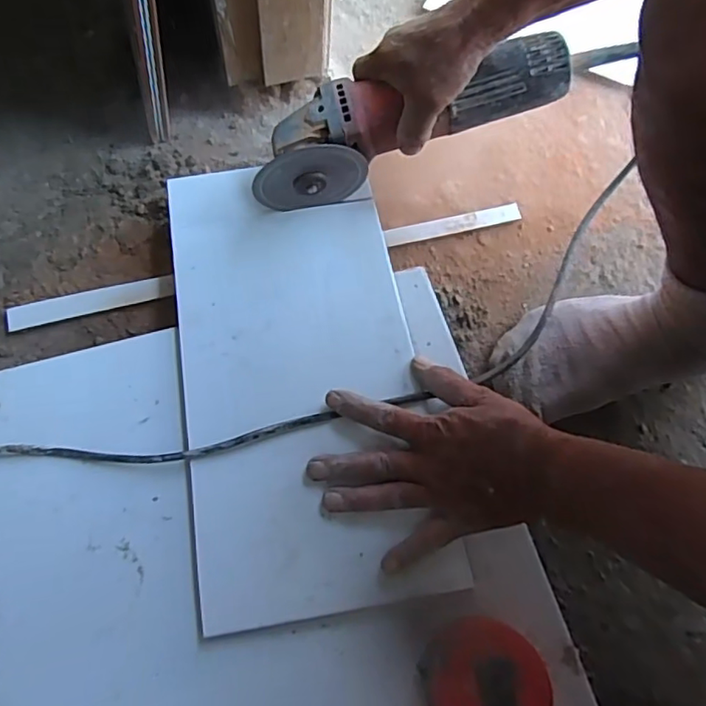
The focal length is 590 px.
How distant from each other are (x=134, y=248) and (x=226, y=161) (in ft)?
0.447

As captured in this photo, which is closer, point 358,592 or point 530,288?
point 358,592

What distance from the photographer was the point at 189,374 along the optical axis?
0.469m

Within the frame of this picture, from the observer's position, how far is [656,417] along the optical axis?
540 millimetres

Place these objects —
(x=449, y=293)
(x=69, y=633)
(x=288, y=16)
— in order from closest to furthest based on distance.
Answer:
(x=69, y=633) < (x=288, y=16) < (x=449, y=293)

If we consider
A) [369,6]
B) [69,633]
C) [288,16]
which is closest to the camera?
[69,633]

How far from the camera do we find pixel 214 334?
0.479 meters

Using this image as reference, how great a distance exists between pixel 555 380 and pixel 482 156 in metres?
0.251

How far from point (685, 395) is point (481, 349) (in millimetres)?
175

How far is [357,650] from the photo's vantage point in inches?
17.03

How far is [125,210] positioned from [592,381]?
453mm

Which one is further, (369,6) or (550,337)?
(369,6)

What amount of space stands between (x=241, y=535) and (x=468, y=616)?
0.165m

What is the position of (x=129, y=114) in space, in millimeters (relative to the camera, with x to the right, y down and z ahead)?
(-257, -274, 618)

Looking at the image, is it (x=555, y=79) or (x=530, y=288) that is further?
(x=530, y=288)

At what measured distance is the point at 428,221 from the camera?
0.573 meters

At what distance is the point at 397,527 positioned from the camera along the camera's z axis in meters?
0.443

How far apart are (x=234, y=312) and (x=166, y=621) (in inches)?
9.04

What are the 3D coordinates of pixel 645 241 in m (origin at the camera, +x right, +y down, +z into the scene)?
(0.282, -0.113, 0.597)

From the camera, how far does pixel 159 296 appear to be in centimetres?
53.1

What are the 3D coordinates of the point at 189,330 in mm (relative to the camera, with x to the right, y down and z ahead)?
(-137, -21, 479)

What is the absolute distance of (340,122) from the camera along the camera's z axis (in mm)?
452

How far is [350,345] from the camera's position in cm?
48.7
